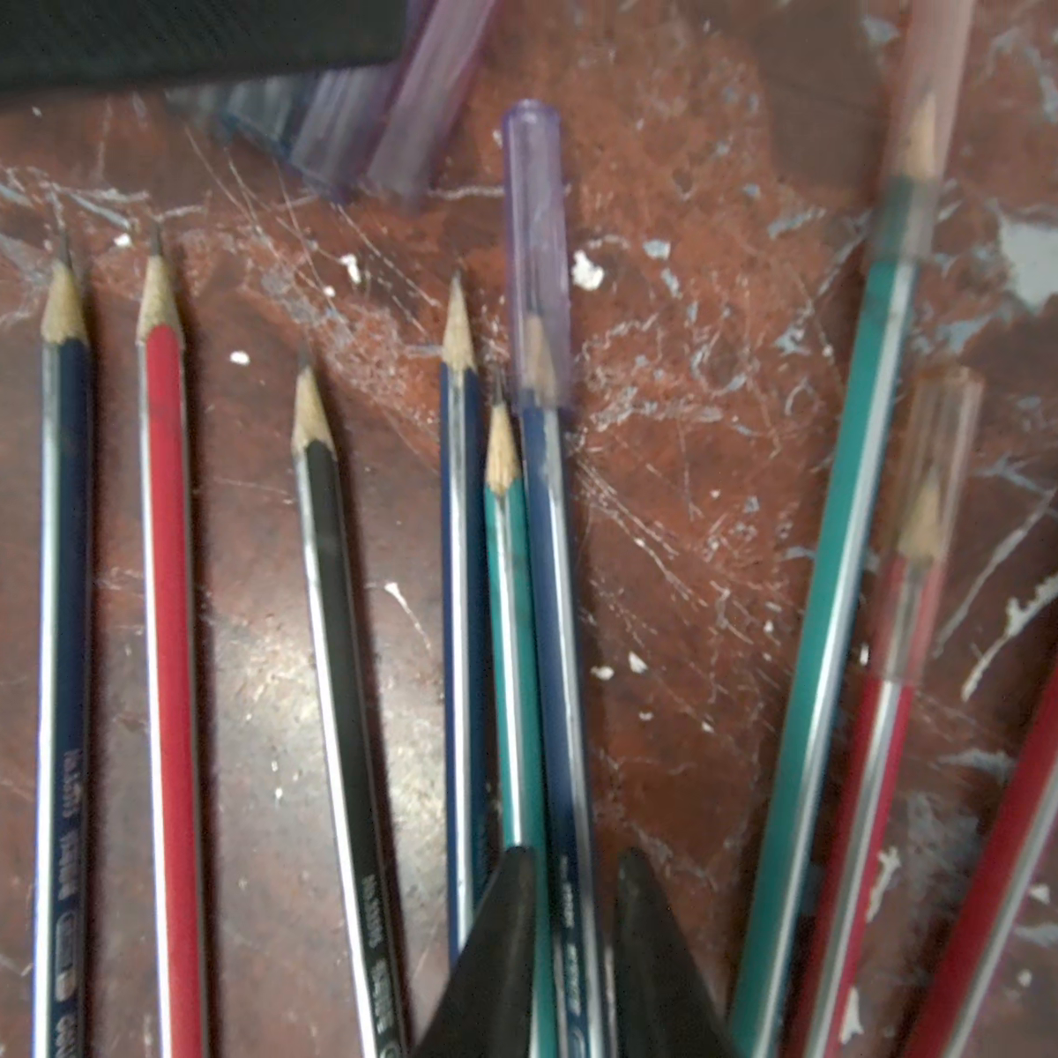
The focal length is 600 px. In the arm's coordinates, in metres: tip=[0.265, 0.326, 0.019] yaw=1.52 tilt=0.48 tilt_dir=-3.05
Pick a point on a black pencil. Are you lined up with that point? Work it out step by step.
Black pencil: pixel (339, 651)
Spot straight below the gripper: (578, 854)
Error right in the picture ≈ -0.042 m
Error up in the picture ≈ 0.032 m
Picture right, in the arm's axes = (cos(yaw), sin(yaw)) = (cos(1.52), sin(1.52)) = (0.051, 0.999)
Picture up, in the arm's axes = (-sin(yaw), cos(yaw)) = (-0.999, 0.051)
Move = error right × picture right + error up × picture up = -0.042 × (0.051, 0.999) + 0.032 × (-0.999, 0.051) = (-0.034, -0.040) m
New position = tip + move = (0.265, 0.326) + (-0.034, -0.040) = (0.231, 0.286) m
Distance to move = √((-0.034)² + (-0.040)²) = 0.052 m
Lined up (within 0.02 m)? 0.052 ≥ 0.02, so no
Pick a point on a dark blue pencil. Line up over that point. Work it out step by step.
Dark blue pencil: pixel (69, 424)
Spot straight below the gripper: (578, 854)
Error right in the picture ≈ -0.092 m
Error up in the picture ≈ 0.068 m
Picture right, in the arm's axes = (cos(yaw), sin(yaw)) = (cos(1.52), sin(1.52)) = (0.051, 0.999)
Picture up, in the arm's axes = (-sin(yaw), cos(yaw)) = (-0.999, 0.051)
Move = error right × picture right + error up × picture up = -0.092 × (0.051, 0.999) + 0.068 × (-0.999, 0.051) = (-0.073, -0.088) m
New position = tip + move = (0.265, 0.326) + (-0.073, -0.088) = (0.192, 0.238) m
Distance to move = √((-0.073)² + (-0.088)²) = 0.114 m
Lined up before the move (within 0.02 m)? 0.114 ≥ 0.02, so no
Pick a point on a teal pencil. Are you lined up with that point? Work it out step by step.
Teal pencil: pixel (503, 487)
Spot straight below the gripper: (578, 854)
Error right in the picture ≈ -0.014 m
Error up in the picture ≈ 0.058 m
Picture right, in the arm's axes = (cos(yaw), sin(yaw)) = (cos(1.52), sin(1.52)) = (0.051, 0.999)
Picture up, in the arm's axes = (-sin(yaw), cos(yaw)) = (-0.999, 0.051)
Move = error right × picture right + error up × picture up = -0.014 × (0.051, 0.999) + 0.058 × (-0.999, 0.051) = (-0.059, -0.011) m
New position = tip + move = (0.265, 0.326) + (-0.059, -0.011) = (0.206, 0.315) m
Distance to move = √((-0.059)² + (-0.011)²) = 0.060 m
Lined up (within 0.02 m)? 0.060 ≥ 0.02, so no
